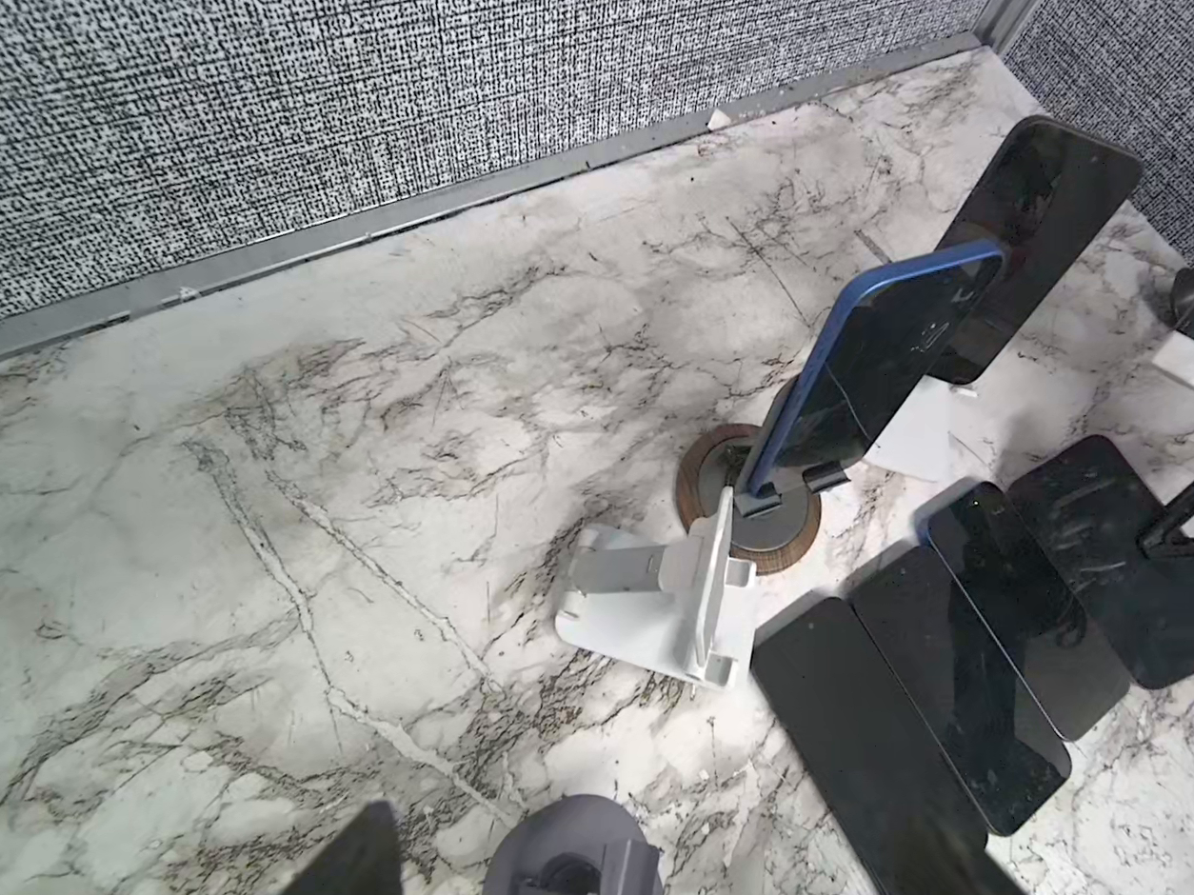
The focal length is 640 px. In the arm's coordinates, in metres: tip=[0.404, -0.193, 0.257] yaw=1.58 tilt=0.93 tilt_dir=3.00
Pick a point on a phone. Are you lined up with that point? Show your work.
Phone: pixel (1061, 177)
Where the gripper would land if lowered vertically: (540, 813)
Gap right in the picture ≈ 0.237 m
Gap up in the picture ≈ 0.272 m
Picture right, in the arm's axes = (cos(yaw), sin(yaw)) = (cos(1.58), sin(1.58)) = (-0.009, 1.000)
Picture up, in the arm's axes = (-sin(yaw), cos(yaw)) = (-1.000, -0.009)
Move = gap right × picture right + gap up × picture up = 0.237 × (-0.009, 1.000) + 0.272 × (-1.000, -0.009) = (-0.274, 0.235) m
New position = tip + move = (0.404, -0.193) + (-0.274, 0.235) = (0.130, 0.042) m
Length of the move = √((-0.274)² + 0.235²) = 0.361 m
Lined up (within 0.02 m)? 0.361 ≥ 0.02, so no
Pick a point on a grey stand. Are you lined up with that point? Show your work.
Grey stand: pixel (585, 835)
Where the gripper would land if lowered vertically: (540, 813)
Gap right in the picture ≈ 0.022 m
Gap up in the picture ≈ -0.009 m
Picture right, in the arm's axes = (cos(yaw), sin(yaw)) = (cos(1.58), sin(1.58)) = (-0.009, 1.000)
Picture up, in the arm's axes = (-sin(yaw), cos(yaw)) = (-1.000, -0.009)
Move = gap right × picture right + gap up × picture up = 0.022 × (-0.009, 1.000) + (-0.009) × (-1.000, -0.009) = (0.009, 0.022) m
New position = tip + move = (0.404, -0.193) + (0.009, 0.022) = (0.413, -0.171) m
Length of the move = √(0.009² + 0.022²) = 0.024 m
Lined up (within 0.02 m)? 0.024 ≥ 0.02, so no
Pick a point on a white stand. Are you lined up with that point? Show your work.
White stand: pixel (654, 609)
Where the gripper would land if lowered vertically: (540, 813)
Gap right in the picture ≈ 0.050 m
Gap up in the picture ≈ 0.087 m
Picture right, in the arm's axes = (cos(yaw), sin(yaw)) = (cos(1.58), sin(1.58)) = (-0.009, 1.000)
Picture up, in the arm's axes = (-sin(yaw), cos(yaw)) = (-1.000, -0.009)
Move = gap right × picture right + gap up × picture up = 0.050 × (-0.009, 1.000) + 0.087 × (-1.000, -0.009) = (-0.087, 0.049) m
New position = tip + move = (0.404, -0.193) + (-0.087, 0.049) = (0.317, -0.144) m
Length of the move = √((-0.087)² + 0.049²) = 0.100 m
Lined up (within 0.02 m)? 0.100 ≥ 0.02, so no
